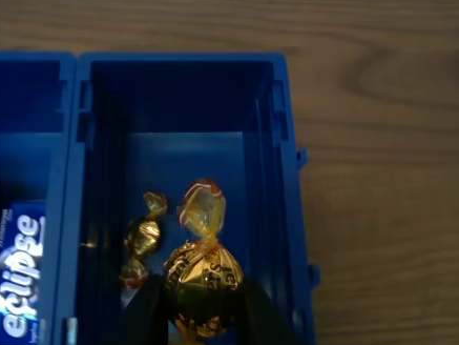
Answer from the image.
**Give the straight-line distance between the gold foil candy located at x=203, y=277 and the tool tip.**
around 0.6 in

